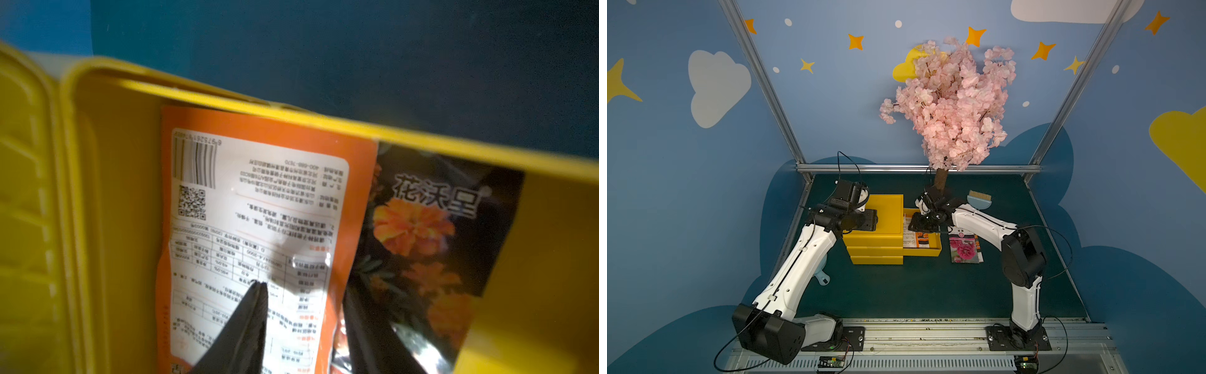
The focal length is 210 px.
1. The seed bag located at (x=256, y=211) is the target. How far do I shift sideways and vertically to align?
Left 2.4 cm and up 3.6 cm
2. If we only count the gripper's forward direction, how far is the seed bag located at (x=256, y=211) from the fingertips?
1.4 cm
